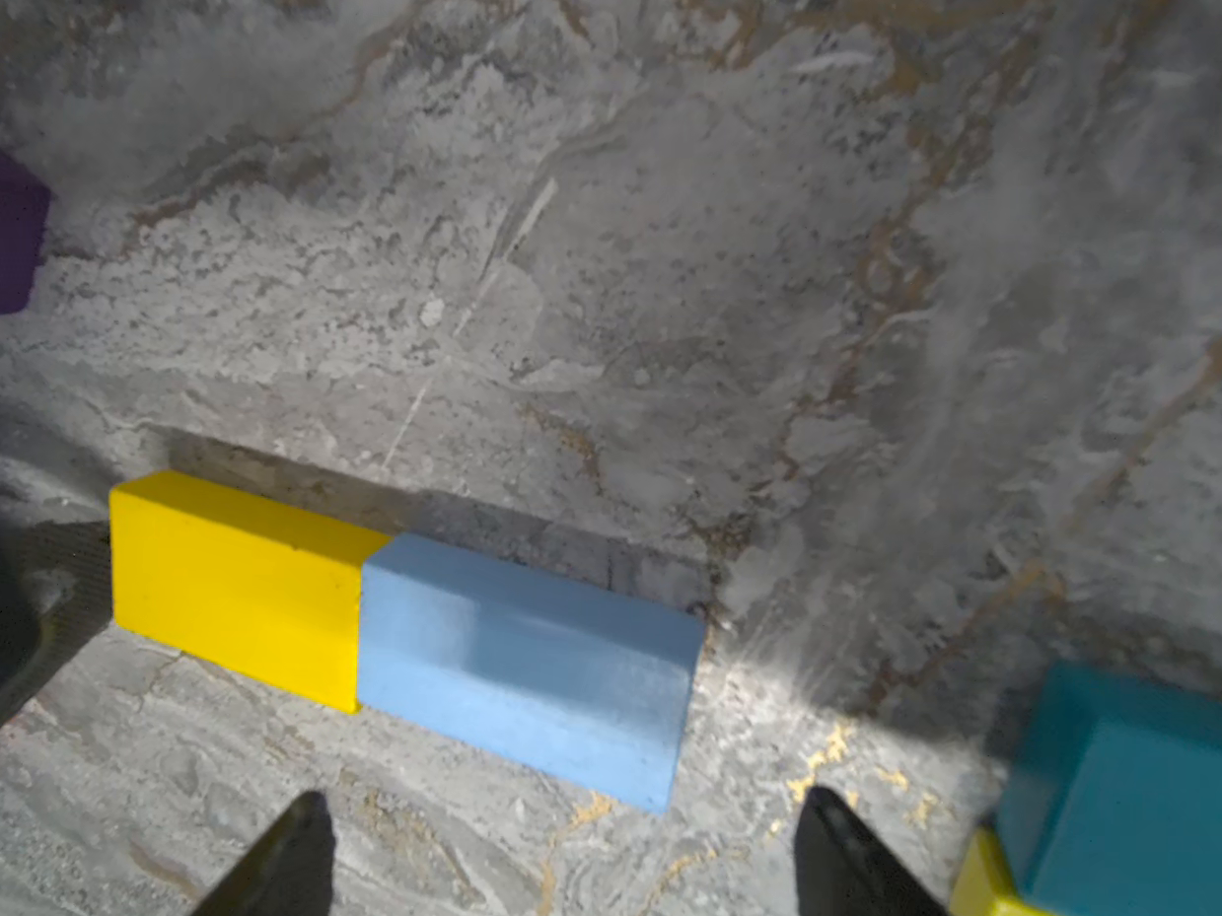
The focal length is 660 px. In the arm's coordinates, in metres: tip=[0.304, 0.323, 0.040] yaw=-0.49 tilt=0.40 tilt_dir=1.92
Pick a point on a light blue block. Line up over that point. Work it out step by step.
Light blue block: at (524, 671)
Spot straight below the gripper: (604, 770)
Error right in the image ≈ -0.014 m
Error up in the image ≈ 0.014 m
Image right, in the arm's axes = (cos(yaw), sin(yaw)) = (cos(-0.49), sin(-0.49)) = (0.882, -0.471)
Image up, in the arm's axes = (-sin(yaw), cos(yaw)) = (0.471, 0.882)
Move = error right × image right + error up × image up = -0.014 × (0.882, -0.471) + 0.014 × (0.471, 0.882) = (-0.006, 0.019) m
New position = tip + move = (0.304, 0.323) + (-0.006, 0.019) = (0.298, 0.342) m
Distance to move = √((-0.006)² + 0.019²) = 0.01992 m
Already lined up (within 0.02 m)? 0.01992 < 0.02, so yes
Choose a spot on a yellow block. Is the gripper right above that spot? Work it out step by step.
Yellow block: at (238, 579)
Spot straight below the gripper: (604, 770)
Error right in the image ≈ -0.071 m
Error up in the image ≈ 0.021 m
Image right, in the arm's axes = (cos(yaw), sin(yaw)) = (cos(-0.49), sin(-0.49)) = (0.882, -0.471)
Image up, in the arm's axes = (-sin(yaw), cos(yaw)) = (0.471, 0.882)
Move = error right × image right + error up × image up = -0.071 × (0.882, -0.471) + 0.021 × (0.471, 0.882) = (-0.053, 0.052) m
New position = tip + move = (0.304, 0.323) + (-0.053, 0.052) = (0.251, 0.375) m
Distance to move = √((-0.053)² + 0.052²) = 0.074 m
Lined up (within 0.02 m)? 0.074 ≥ 0.02, so no
